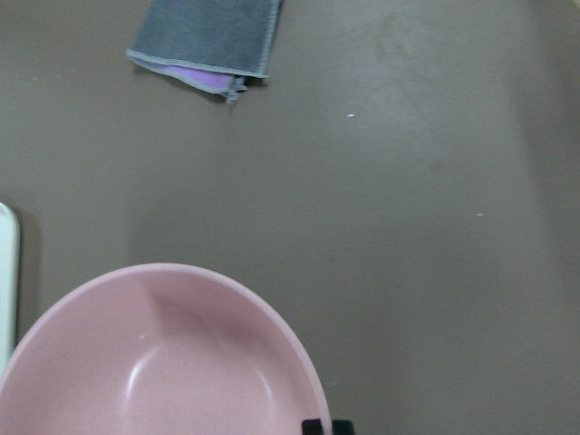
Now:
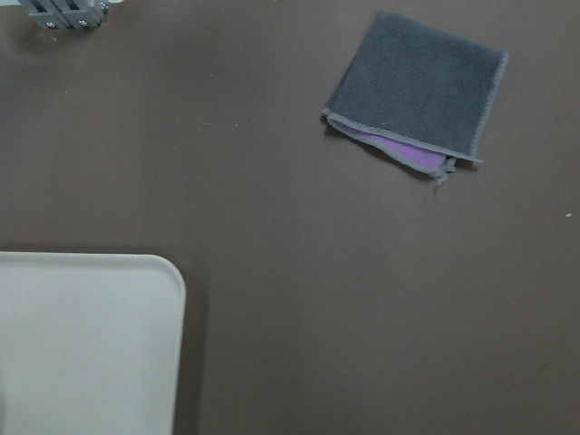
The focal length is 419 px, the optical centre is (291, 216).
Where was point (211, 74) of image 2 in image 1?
[38, 35]
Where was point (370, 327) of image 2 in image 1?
[172, 238]
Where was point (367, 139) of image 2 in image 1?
[164, 70]
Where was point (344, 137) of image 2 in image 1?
[149, 72]
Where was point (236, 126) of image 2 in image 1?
[58, 78]
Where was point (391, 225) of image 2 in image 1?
[190, 146]
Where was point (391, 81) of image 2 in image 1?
[184, 14]
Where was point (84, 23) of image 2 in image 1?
out of view
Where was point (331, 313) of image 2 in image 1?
[139, 230]
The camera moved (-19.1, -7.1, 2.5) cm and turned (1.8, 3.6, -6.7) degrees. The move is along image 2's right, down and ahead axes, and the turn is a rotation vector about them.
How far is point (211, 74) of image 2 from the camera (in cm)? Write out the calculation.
Same point in image 1: (38, 35)
Lens distortion: small
Without the rotation = (38, 35) rotated by (-1.8, -3.6, 6.7) degrees = (28, 13)
Parallax in x = 28 - 211 = -183 px
Pixels from centre = 28 - 291 = -263 px
Depth = (focal length * move right - pixels from centre * move ahead) / parallax = (419 * (-19.1) - (-263) * 2.5) / (-183) = (-8002.9 - (-657.5)) / (-183) = -7345.4 / (-183) = 40.1 cm
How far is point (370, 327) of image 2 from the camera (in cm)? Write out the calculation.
Same point in image 1: (172, 238)
Lens distortion: small
Without the rotation = (172, 238) rotated by (-1.8, -3.6, 6.7) degrees = (140, 236)
Parallax in x = 140 - 370 = -230 px
Pixels from centre = 140 - 291 = -151 px
Depth = (focal length * move right - pixels from centre * move ahead) / parallax = (419 * (-19.1) - (-151) * 2.5) / (-230) = (-8002.9 - (-377.5)) / (-230) = -7625.4 / (-230) = 33.2 cm
